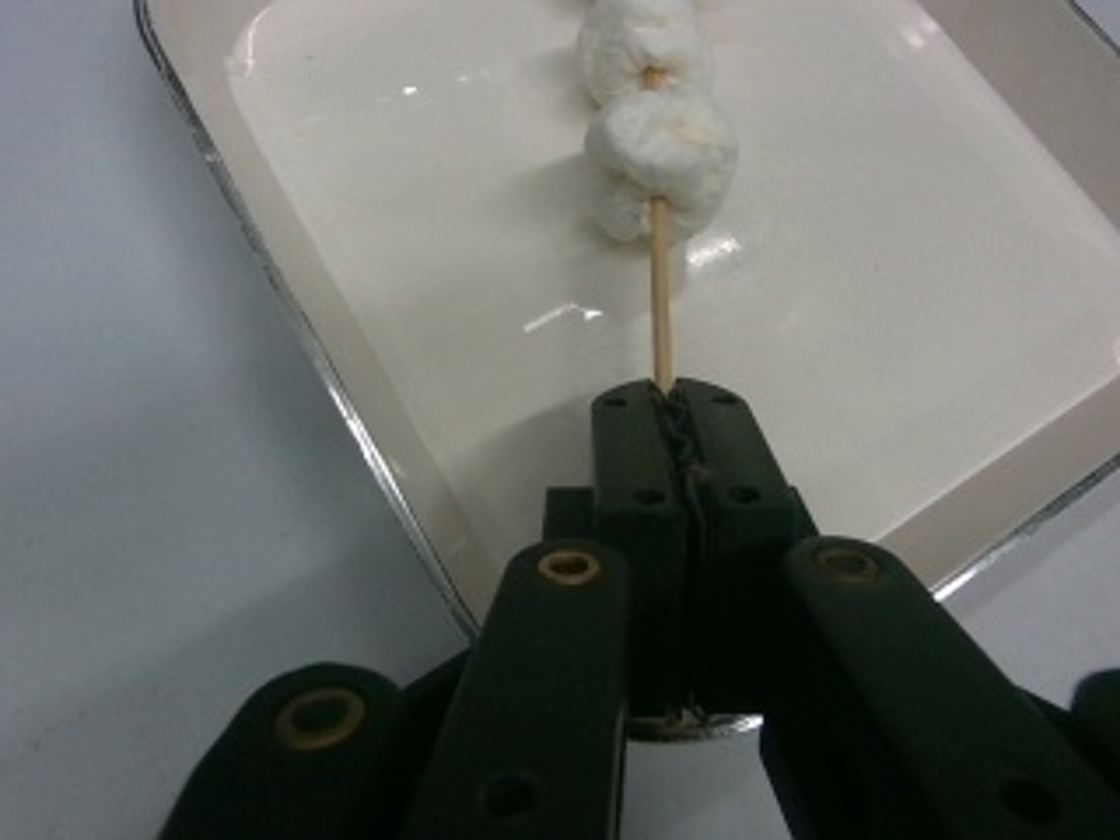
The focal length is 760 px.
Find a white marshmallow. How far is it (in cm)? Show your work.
Pixel: (659, 138)
Edges: (607, 173), (735, 153)
Size in pixels = sqrt((735 - 607)^2 + (173 - 153)^2) = 130 px
Actual size: about 1.7 cm
Depth = focal length * actual size / size in pixels = 760 * 1.7 / 130 = 9.9 cm
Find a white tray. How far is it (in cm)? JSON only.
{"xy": [974, 288], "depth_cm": 13.7}
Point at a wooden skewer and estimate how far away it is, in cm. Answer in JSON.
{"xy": [656, 75], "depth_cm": 10.7}
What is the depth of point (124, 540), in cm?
10.4
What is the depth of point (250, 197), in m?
0.120
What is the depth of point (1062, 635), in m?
0.118
